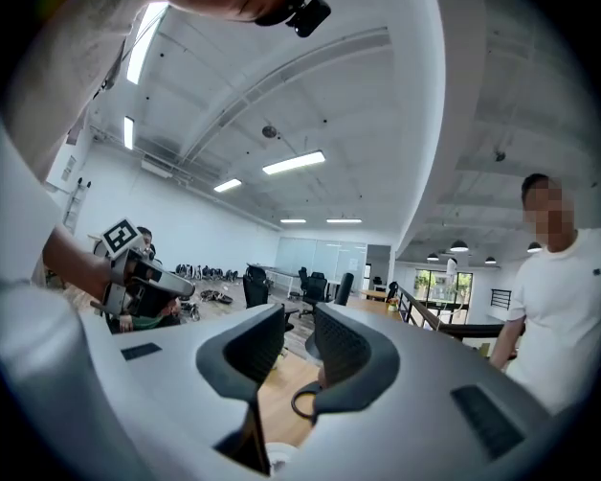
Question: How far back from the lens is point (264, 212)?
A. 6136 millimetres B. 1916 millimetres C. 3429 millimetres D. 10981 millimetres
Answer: A

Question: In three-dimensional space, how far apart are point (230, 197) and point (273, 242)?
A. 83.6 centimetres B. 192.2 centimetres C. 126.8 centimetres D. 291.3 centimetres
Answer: D

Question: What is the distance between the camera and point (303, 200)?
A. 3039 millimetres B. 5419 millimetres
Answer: B

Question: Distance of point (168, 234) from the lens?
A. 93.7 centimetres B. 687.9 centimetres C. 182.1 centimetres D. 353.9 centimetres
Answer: D

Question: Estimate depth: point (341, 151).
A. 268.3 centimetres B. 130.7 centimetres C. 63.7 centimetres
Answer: A

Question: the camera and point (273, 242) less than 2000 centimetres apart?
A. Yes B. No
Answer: A

